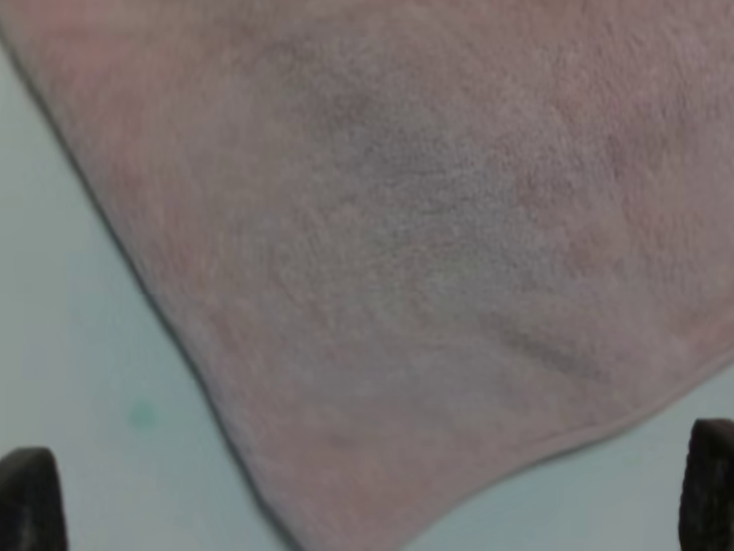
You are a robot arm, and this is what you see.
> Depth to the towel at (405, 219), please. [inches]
10.0 inches.
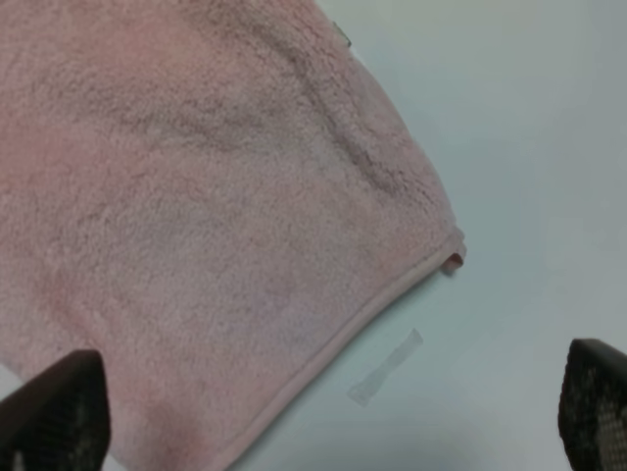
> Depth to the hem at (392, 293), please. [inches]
9.0 inches.
